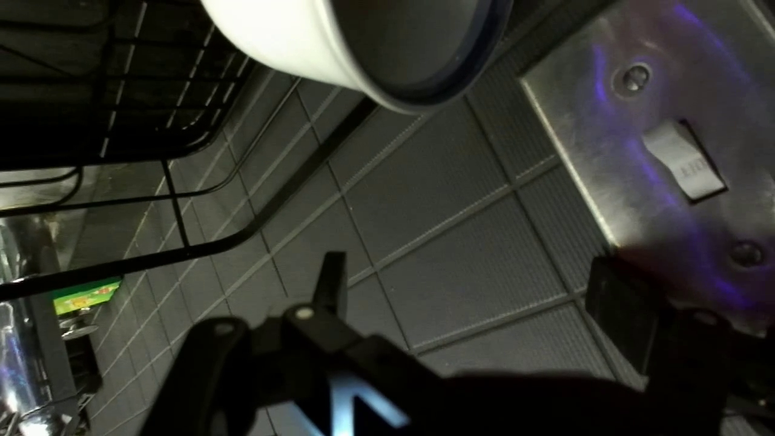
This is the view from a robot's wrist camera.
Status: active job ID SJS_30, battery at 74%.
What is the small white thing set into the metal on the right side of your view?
It's a light switch.
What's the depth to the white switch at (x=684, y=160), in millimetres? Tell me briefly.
Looks like 130 mm.
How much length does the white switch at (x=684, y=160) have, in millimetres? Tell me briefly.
25 mm end to end.
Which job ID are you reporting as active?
The active job ID is SJS_30.
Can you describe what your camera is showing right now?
I see a tiled wall at a tilt, with a metal switch plate on the right, a white round container at the top, a black wire rack on the left and dark gripper parts along the bottom.
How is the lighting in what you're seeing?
It's rather dim, with dark shadows over much of the view.
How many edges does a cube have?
A cube has 12 edges.
